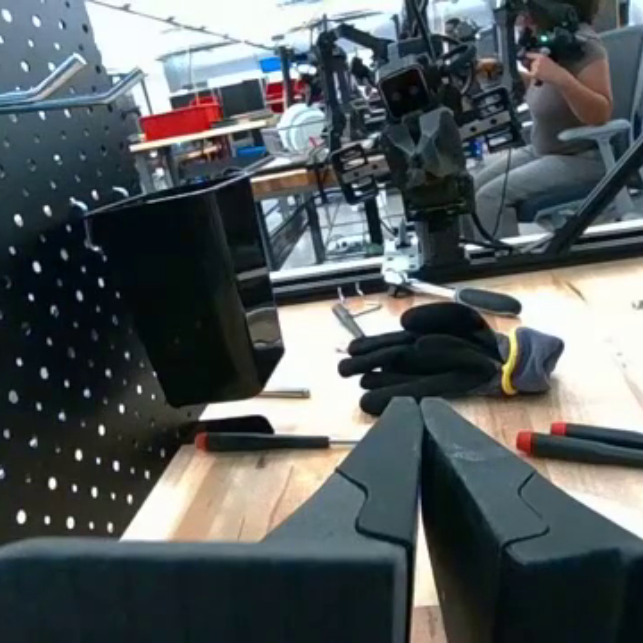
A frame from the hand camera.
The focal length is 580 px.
the small black bin seen at (192, 288) side relative to gripper (left/right)	left
gripper approach offset of the small black bin seen at (192, 288) (cm)	23.8
